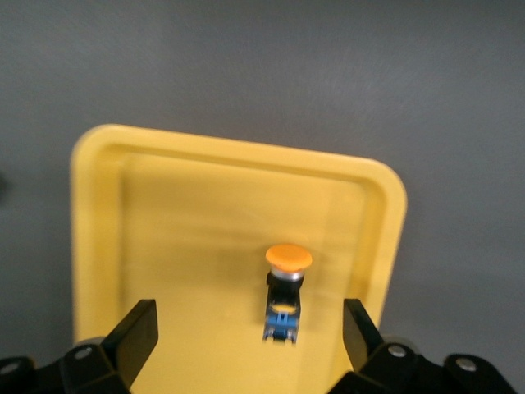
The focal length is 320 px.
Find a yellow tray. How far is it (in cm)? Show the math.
Location: (179, 213)
Edge pixels: (74, 252), (385, 293)
Size in pixels = √((385 − 74)² + (293 − 252)²) = 314 px
Actual size ≈ 26.9 cm
Depth = focal length × actual size ÷ size in pixels = 320 × 26.9 ÷ 314 = 27.4 cm
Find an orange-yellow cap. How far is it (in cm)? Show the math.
Location: (289, 258)
Edge pixels: (266, 258), (312, 258)
Size in pixels = 312 − 266 = 46 px
Actual size ≈ 3.9 cm
Depth = focal length × actual size ÷ size in pixels = 320 × 3.9 ÷ 46 = 27.1 cm
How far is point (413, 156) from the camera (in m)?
0.264
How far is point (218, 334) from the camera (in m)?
0.314
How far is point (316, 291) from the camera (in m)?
0.297
